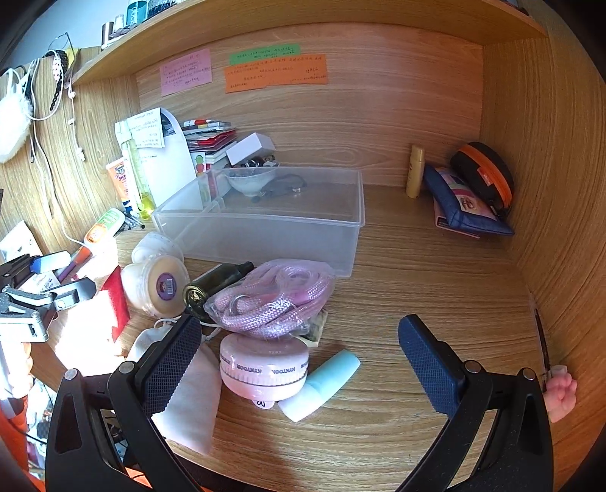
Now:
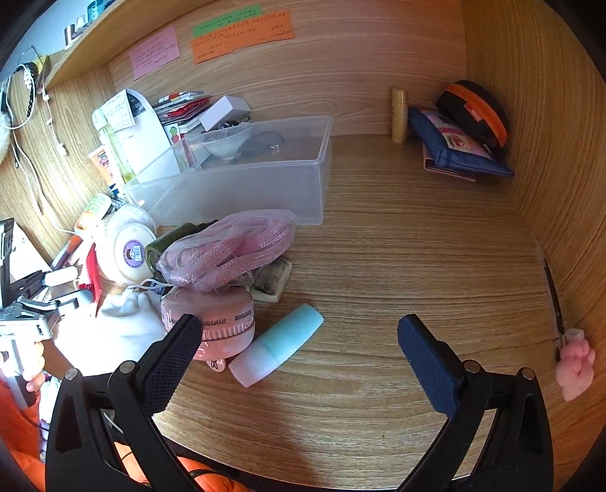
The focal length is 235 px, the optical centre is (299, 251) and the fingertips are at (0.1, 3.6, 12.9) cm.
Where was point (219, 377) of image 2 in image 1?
[265, 414]
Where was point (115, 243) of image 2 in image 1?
[149, 275]
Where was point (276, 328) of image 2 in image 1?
[321, 370]
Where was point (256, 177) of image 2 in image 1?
[298, 229]
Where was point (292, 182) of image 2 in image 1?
[331, 238]
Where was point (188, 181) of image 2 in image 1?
[221, 220]
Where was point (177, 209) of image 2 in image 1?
[203, 242]
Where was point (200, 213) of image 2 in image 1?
[228, 251]
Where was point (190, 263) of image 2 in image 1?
[249, 312]
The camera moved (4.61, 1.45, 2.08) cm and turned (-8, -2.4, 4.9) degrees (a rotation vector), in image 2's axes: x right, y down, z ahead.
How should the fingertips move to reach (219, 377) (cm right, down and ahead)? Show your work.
Same point in image 1: (265, 414)
Lens distortion: too large to triangulate
Estimated depth ≈ 14.1 cm
Right of the camera ≈ -5.6 cm
Down from the camera ≈ 8.9 cm
From the fingertips = (right, down, depth) − fingertips = (-5.6, 8.9, 14.1) − (0.1, 3.6, 12.9) = (-5.7, 5.3, 1.2) cm
Between the fingers? no
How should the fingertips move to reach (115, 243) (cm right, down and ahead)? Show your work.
Same point in image 1: (149, 275)
Lens distortion: too large to triangulate
Estimated depth ≈ 17.5 cm
Right of the camera ≈ -17.8 cm
Down from the camera ≈ -0.7 cm
From the fingertips = (right, down, depth) − fingertips = (-17.8, -0.7, 17.5) − (0.1, 3.6, 12.9) = (-17.9, -4.3, 4.6) cm
Between the fingers? no
